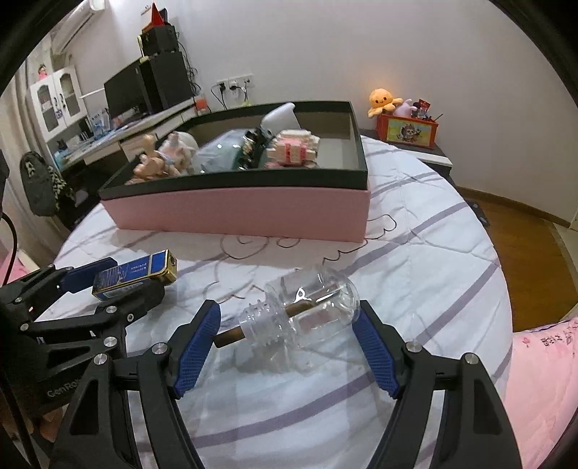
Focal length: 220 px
(1) Depth check: which is nearer the camera, the surface at 165,143 or the surface at 336,131?
Solution: It looks like the surface at 165,143 is nearer.
(2) Is the surface at 257,178 more in the foreground than the surface at 362,100? True or false?
Solution: True
(3) Give the depth of the surface at 346,433 relative to the camera.
Solution: Somewhere near 76 mm.
(4) How far apart are the surface at 336,131 and the surface at 165,143 in real space, point to point?
Solution: I'd say 236 mm.
(5) how far apart the surface at 228,192 and the surface at 257,178
Solution: Roughly 25 mm in a straight line.
